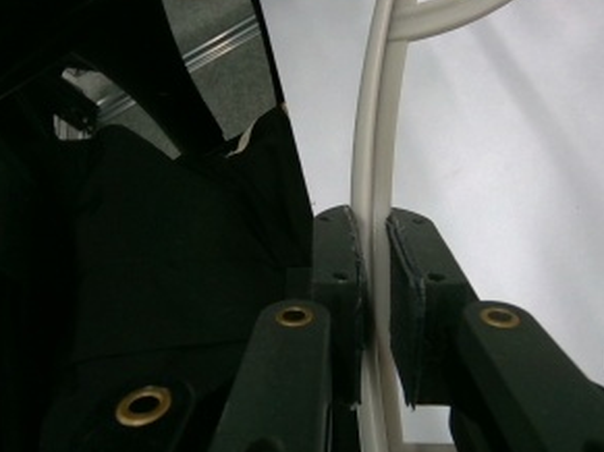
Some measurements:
From the viewpoint, the spot at [490, 117] is farther than the spot at [548, 285] by approximately 38mm.
Along the camera's viewing axis, the spot at [540, 65] is 206mm out.
In camera coordinates, the spot at [524, 158] has a depth of 193mm.
The camera depth at the spot at [474, 88] is 217mm.
